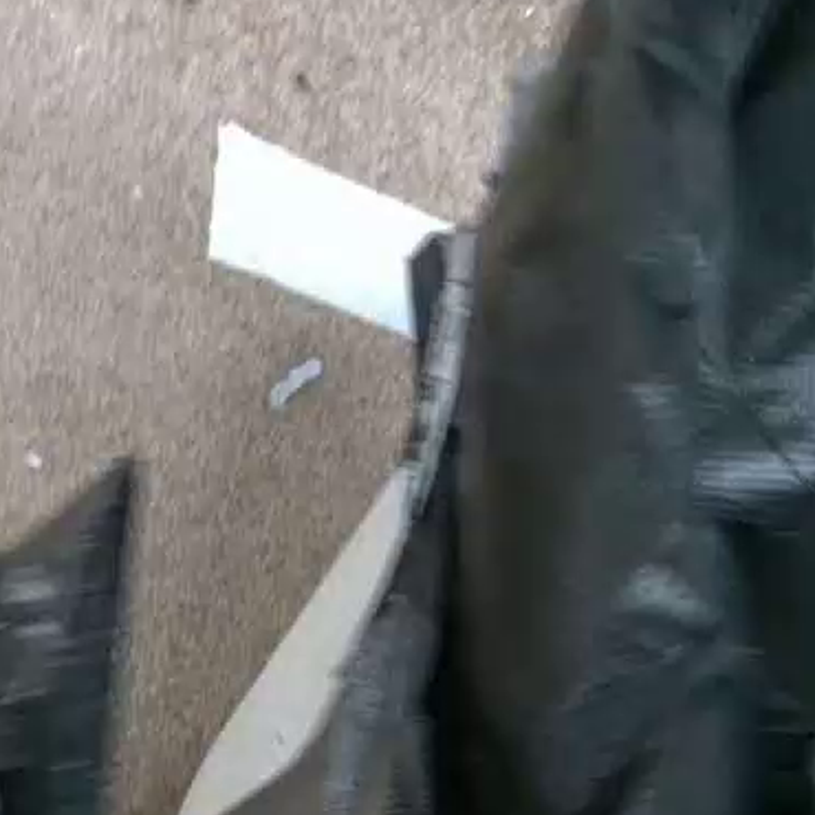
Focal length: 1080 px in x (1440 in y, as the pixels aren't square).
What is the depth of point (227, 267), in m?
0.422
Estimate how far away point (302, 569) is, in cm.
39.3
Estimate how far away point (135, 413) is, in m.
0.387
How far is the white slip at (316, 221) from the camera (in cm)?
42.9
